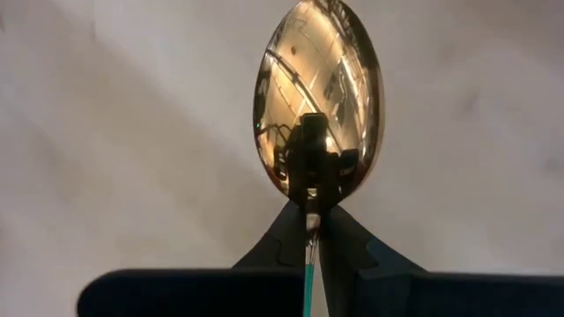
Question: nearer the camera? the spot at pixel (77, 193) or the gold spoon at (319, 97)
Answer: The gold spoon at (319, 97)

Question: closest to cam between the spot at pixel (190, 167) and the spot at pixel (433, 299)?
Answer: The spot at pixel (433, 299)

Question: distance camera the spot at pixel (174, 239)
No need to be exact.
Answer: 17 cm

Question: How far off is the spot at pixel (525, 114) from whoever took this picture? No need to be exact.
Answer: 14 cm

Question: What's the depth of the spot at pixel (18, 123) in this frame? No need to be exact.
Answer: 20 cm

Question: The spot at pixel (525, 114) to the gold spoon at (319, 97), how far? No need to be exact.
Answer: 13 cm

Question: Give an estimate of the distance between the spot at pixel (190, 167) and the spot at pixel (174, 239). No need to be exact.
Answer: 5 cm

